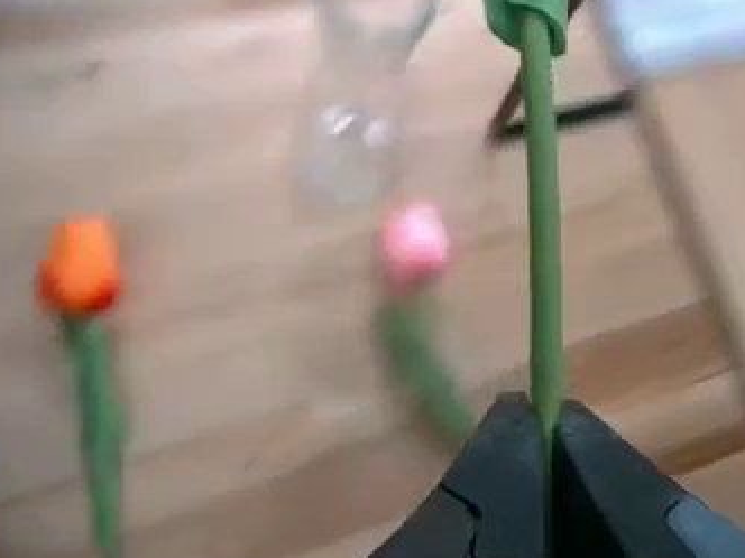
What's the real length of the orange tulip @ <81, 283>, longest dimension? 4.5 centimetres.
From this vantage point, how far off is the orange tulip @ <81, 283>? 32.5 centimetres.
